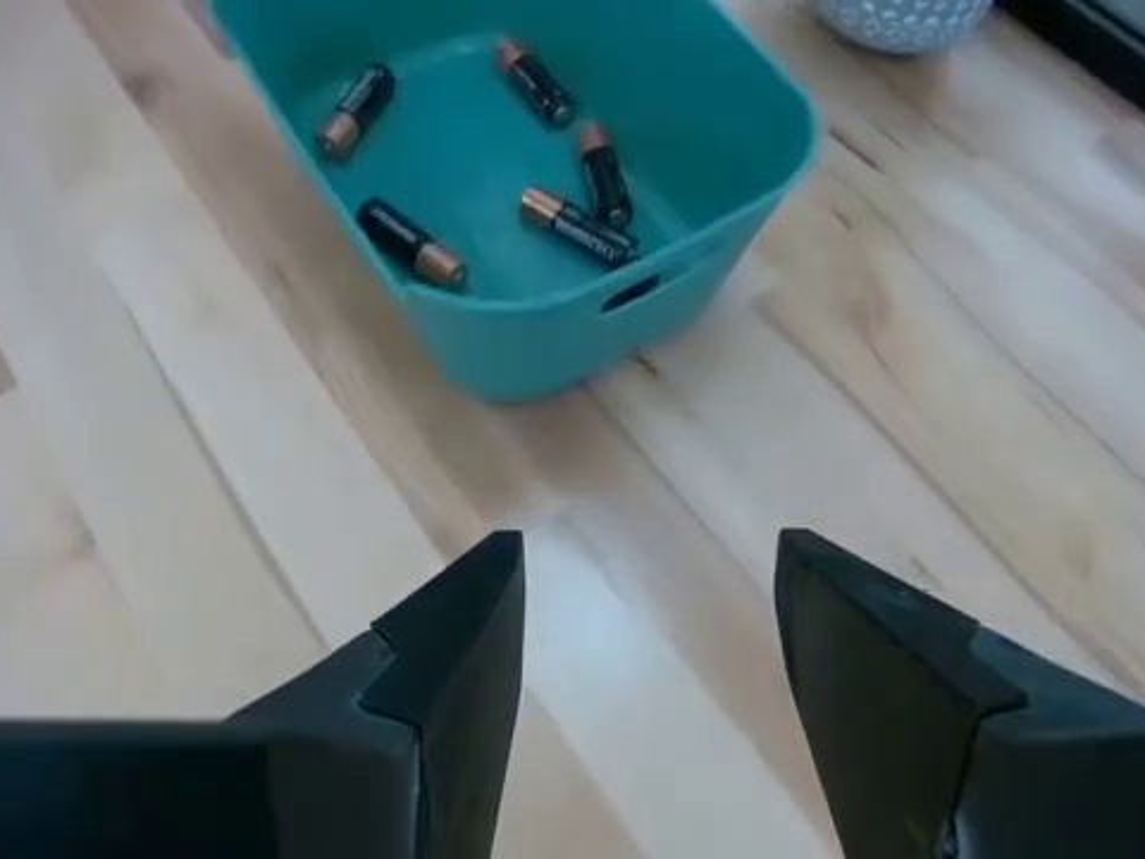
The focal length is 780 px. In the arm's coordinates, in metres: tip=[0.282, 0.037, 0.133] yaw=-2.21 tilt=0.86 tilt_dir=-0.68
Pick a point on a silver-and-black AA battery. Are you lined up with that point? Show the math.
Silver-and-black AA battery: pixel (599, 158)
Spot straight below the gripper: (582, 718)
Offset right in the picture ≈ 0.006 m
Offset up in the picture ≈ 0.211 m
Picture right, in the arm's axes = (cos(yaw), sin(yaw)) = (cos(-2.21), sin(-2.21)) = (-0.597, -0.803)
Picture up, in the arm's axes = (-sin(yaw), cos(yaw)) = (0.803, -0.597)
Move = offset right × picture right + offset up × picture up = 0.006 × (-0.597, -0.803) + 0.211 × (0.803, -0.597) = (0.166, -0.131) m
Target = tip + move = (0.282, 0.037) + (0.166, -0.131) = (0.448, -0.094) m
Length of the move = √(0.166² + (-0.131)²) = 0.211 m
Lined up (within 0.02 m)? 0.211 ≥ 0.02, so no
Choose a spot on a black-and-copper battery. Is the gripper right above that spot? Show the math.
Black-and-copper battery: pixel (537, 84)
Spot straight below the gripper: (582, 718)
Offset right in the picture ≈ -0.020 m
Offset up in the picture ≈ 0.255 m
Picture right, in the arm's axes = (cos(yaw), sin(yaw)) = (cos(-2.21), sin(-2.21)) = (-0.597, -0.803)
Picture up, in the arm's axes = (-sin(yaw), cos(yaw)) = (0.803, -0.597)
Move = offset right × picture right + offset up × picture up = -0.020 × (-0.597, -0.803) + 0.255 × (0.803, -0.597) = (0.217, -0.136) m
Target = tip + move = (0.282, 0.037) + (0.217, -0.136) = (0.499, -0.099) m
Length of the move = √(0.217² + (-0.136)²) = 0.256 m
Lined up (within 0.02 m)? 0.256 ≥ 0.02, so no
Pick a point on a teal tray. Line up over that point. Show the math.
Teal tray: pixel (707, 115)
Spot straight below the gripper: (582, 718)
Offset right in the picture ≈ 0.043 m
Offset up in the picture ≈ 0.202 m
Picture right, in the arm's axes = (cos(yaw), sin(yaw)) = (cos(-2.21), sin(-2.21)) = (-0.597, -0.803)
Picture up, in the arm's axes = (-sin(yaw), cos(yaw)) = (0.803, -0.597)
Move = offset right × picture right + offset up × picture up = 0.043 × (-0.597, -0.803) + 0.202 × (0.803, -0.597) = (0.137, -0.155) m
Target = tip + move = (0.282, 0.037) + (0.137, -0.155) = (0.419, -0.118) m
Length of the move = √(0.137² + (-0.155)²) = 0.207 m
Lined up before the move (within 0.02 m)? 0.207 ≥ 0.02, so no
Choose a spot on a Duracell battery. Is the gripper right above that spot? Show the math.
Duracell battery: pixel (399, 237)
Spot straight below the gripper: (582, 718)
Offset right in the picture ≈ -0.070 m
Offset up in the picture ≈ 0.168 m
Picture right, in the arm's axes = (cos(yaw), sin(yaw)) = (cos(-2.21), sin(-2.21)) = (-0.597, -0.803)
Picture up, in the arm's axes = (-sin(yaw), cos(yaw)) = (0.803, -0.597)
Move = offset right × picture right + offset up × picture up = -0.070 × (-0.597, -0.803) + 0.168 × (0.803, -0.597) = (0.177, -0.044) m
Target = tip + move = (0.282, 0.037) + (0.177, -0.044) = (0.459, -0.007) m
Length of the move = √(0.177² + (-0.044)²) = 0.182 m
Lined up (within 0.02 m)? 0.182 ≥ 0.02, so no
